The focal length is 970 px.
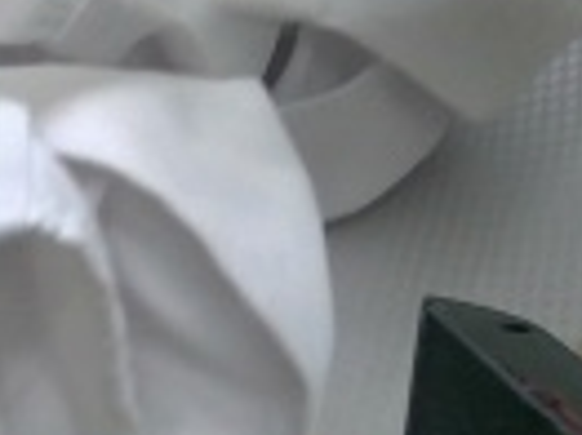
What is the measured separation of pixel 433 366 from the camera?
0.100 metres

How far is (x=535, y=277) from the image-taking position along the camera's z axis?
8.30 inches

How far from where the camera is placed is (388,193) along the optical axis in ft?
0.760

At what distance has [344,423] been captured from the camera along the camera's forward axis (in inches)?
6.97

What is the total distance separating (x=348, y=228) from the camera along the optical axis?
22.4 centimetres

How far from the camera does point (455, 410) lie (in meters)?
0.095

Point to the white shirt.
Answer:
[122, 277]

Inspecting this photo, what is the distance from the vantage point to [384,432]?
178 millimetres
